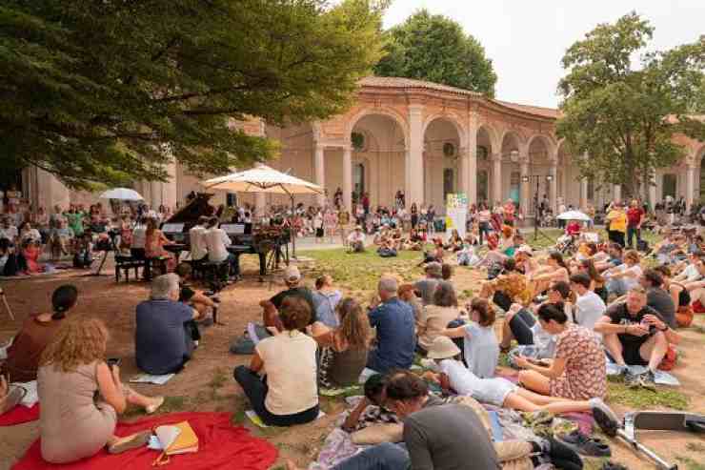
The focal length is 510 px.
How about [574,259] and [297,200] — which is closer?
[574,259]

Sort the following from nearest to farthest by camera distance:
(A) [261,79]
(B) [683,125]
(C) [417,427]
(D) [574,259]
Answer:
(C) [417,427] < (A) [261,79] < (D) [574,259] < (B) [683,125]

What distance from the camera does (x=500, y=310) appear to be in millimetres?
8375

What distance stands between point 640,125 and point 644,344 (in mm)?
25543

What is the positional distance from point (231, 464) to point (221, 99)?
5.57m

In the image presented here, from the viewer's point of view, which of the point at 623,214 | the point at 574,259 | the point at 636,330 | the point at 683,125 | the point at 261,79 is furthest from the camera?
the point at 683,125

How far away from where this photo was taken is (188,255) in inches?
503

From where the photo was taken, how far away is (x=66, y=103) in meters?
5.43

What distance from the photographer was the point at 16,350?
4641mm

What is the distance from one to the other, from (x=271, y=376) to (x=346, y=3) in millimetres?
6124

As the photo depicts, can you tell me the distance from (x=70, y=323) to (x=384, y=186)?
26.9m

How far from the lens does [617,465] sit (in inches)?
131

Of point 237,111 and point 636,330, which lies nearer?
point 636,330

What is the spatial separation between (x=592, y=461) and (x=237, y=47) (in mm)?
6054

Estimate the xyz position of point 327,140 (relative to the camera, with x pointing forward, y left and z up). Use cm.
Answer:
(2434, 121, 451)

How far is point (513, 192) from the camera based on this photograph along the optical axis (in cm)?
3625

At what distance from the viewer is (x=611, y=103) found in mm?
24531

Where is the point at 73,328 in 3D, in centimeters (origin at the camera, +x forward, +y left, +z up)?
(341, 186, -62)

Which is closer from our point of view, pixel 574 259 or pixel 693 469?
pixel 693 469

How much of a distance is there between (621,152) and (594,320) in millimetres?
25064

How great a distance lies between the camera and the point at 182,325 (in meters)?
5.35

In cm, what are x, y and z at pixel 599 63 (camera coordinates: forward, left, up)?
(2627, -1274, 884)

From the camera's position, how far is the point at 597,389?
429 cm
